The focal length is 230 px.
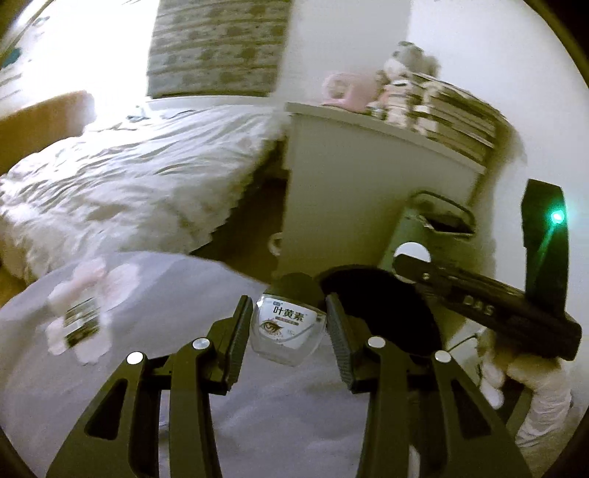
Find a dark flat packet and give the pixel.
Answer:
(79, 322)

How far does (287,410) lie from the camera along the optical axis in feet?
0.54

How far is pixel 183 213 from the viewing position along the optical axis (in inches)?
22.51

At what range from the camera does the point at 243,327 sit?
9.5 centimetres

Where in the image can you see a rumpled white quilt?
(129, 177)

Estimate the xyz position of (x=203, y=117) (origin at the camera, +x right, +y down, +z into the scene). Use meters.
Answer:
(-0.604, -0.906, 1.330)

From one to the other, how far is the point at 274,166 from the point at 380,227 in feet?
4.18

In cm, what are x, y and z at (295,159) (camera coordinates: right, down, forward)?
(1.5, -22.1, 55.3)

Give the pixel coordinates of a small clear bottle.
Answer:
[285,329]

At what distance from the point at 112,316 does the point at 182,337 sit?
9.3 centimetres

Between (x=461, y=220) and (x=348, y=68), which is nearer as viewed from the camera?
(x=461, y=220)

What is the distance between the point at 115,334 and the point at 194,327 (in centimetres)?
9.5

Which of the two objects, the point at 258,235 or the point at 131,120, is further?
the point at 131,120

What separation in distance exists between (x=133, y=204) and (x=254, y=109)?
1177 millimetres

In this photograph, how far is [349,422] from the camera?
154 mm

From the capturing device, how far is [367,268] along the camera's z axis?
0.43 meters

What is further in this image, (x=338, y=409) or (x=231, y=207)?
(x=231, y=207)

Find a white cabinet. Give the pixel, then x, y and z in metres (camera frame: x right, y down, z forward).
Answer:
(361, 191), at (0.194, -0.145, 0.579)

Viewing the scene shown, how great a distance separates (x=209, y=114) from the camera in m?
1.34

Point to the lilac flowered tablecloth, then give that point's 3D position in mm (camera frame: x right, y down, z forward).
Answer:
(165, 312), at (-135, 74, 214)

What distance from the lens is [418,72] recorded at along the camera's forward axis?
74.3 cm

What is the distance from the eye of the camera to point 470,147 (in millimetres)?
445
